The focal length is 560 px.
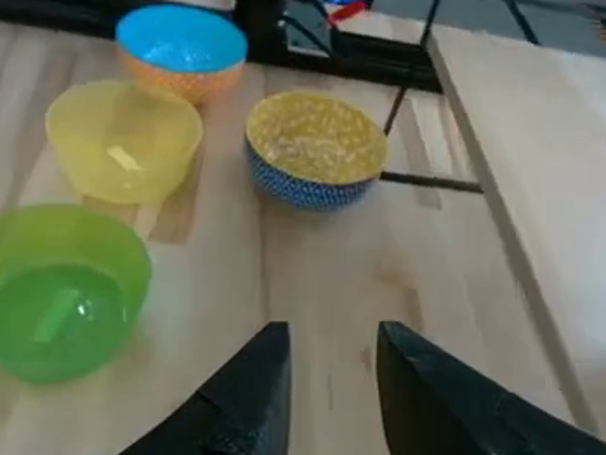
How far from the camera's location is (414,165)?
1.833ft

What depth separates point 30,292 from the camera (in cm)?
36.3

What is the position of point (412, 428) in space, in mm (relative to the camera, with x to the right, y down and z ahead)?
(17, 31, 86)

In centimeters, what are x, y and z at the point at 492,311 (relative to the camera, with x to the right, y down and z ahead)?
(14.8, 6.6, 44.3)

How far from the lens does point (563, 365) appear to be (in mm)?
231

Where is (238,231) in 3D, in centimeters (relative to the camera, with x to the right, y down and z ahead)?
(-5.1, 0.4, 44.5)

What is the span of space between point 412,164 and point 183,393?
0.328 metres

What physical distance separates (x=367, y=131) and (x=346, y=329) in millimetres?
183

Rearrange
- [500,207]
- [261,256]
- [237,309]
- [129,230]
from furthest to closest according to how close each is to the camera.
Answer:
1. [261,256]
2. [237,309]
3. [129,230]
4. [500,207]

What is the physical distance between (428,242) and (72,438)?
313mm

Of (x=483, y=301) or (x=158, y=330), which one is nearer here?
(x=158, y=330)

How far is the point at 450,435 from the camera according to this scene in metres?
0.073

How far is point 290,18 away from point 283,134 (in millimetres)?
181

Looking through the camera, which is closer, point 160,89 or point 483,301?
point 483,301

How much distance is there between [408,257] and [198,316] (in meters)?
0.183

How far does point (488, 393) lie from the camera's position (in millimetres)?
76

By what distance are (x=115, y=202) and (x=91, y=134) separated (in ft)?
0.198

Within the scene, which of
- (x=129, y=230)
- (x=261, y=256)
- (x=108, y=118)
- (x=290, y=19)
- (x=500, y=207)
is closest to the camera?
(x=500, y=207)

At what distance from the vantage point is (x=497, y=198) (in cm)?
30.3

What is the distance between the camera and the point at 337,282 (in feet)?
1.415

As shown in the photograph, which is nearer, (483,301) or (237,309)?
(237,309)

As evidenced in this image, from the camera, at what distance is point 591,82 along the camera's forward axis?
1.386ft

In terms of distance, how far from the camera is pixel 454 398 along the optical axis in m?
0.074
